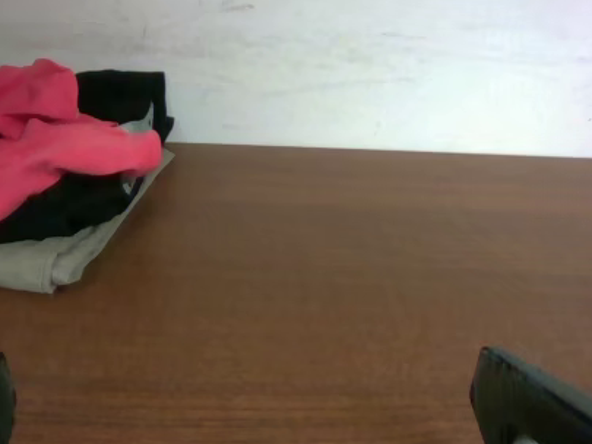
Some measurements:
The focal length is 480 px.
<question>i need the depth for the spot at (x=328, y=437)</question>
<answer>roughly 27.6 centimeters</answer>
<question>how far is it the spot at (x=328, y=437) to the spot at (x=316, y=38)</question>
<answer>roughly 44.9 centimeters</answer>
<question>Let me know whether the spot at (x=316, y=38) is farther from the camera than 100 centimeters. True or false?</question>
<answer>false</answer>
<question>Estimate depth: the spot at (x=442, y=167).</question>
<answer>roughly 60.7 centimeters</answer>
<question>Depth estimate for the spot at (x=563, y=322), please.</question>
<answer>roughly 38.1 centimeters</answer>
